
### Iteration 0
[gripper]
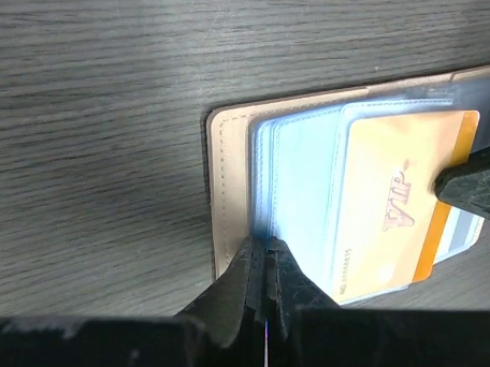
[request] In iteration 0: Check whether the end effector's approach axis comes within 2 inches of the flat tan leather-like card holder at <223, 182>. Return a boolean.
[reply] True

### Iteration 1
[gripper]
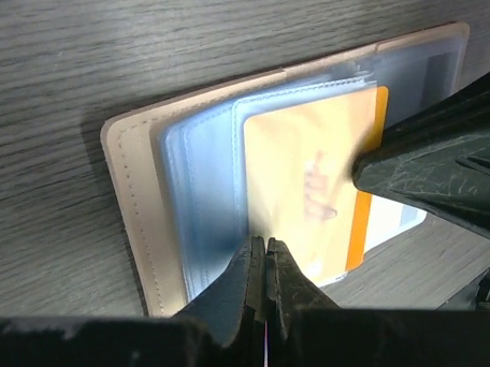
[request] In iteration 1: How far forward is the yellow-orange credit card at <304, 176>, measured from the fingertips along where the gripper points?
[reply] 0.7 inches.
